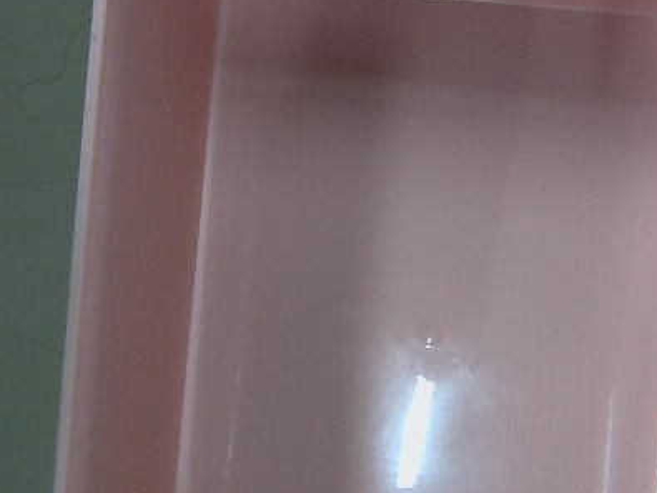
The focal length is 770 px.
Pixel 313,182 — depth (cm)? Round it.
I'd say 35 centimeters.

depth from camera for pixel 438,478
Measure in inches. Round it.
Its depth is about 14 inches.

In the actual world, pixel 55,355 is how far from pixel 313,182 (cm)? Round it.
Approximately 15 centimeters.

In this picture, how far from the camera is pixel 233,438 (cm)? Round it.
The camera is 37 centimeters from pixel 233,438.

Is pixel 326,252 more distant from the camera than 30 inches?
no

